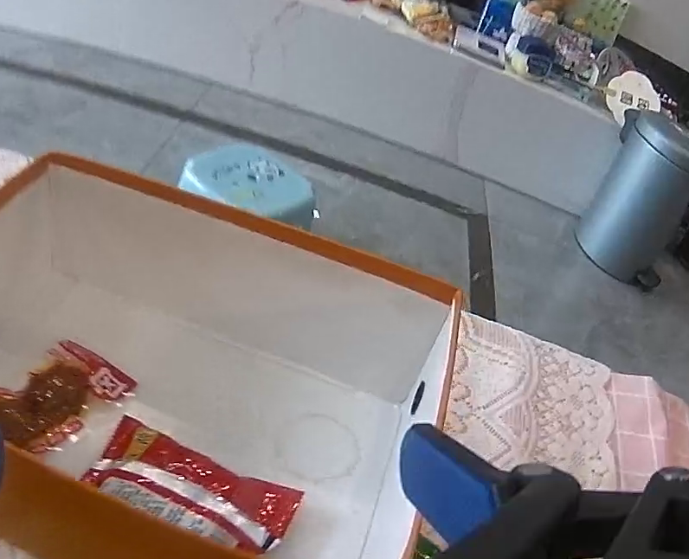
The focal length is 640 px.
Question: Tell me the distance from the viewpoint to pixel [453, 240].
[a] 2 feet
[b] 5 feet
[c] 1 foot
[d] 9 feet
Answer: [b] 5 feet

Question: Tell me how far into the scene pixel [458, 87] sits, measured from the camera.
[a] 2 feet
[b] 3 feet
[c] 5 feet
Answer: [c] 5 feet

Question: What is the direct line distance between pixel [59, 12] and pixel [443, 303]?
[a] 5 feet
[b] 11 feet
Answer: [a] 5 feet

Question: Say the depth of pixel [59, 12].
[a] 13 feet
[b] 3 feet
[c] 5 feet
[d] 8 feet
Answer: [c] 5 feet

Question: Could you tell me how far apart pixel [361, 336] and pixel [274, 110] really are?
[a] 3 feet
[b] 4 feet
[c] 7 feet
[d] 12 feet
Answer: [b] 4 feet

Question: depth of pixel [274, 110]
[a] 9 feet
[b] 5 feet
Answer: [b] 5 feet

Question: How far apart are pixel [458, 87] and pixel [511, 523] in real space, point to point?
[a] 8 feet
[b] 5 feet
Answer: [b] 5 feet

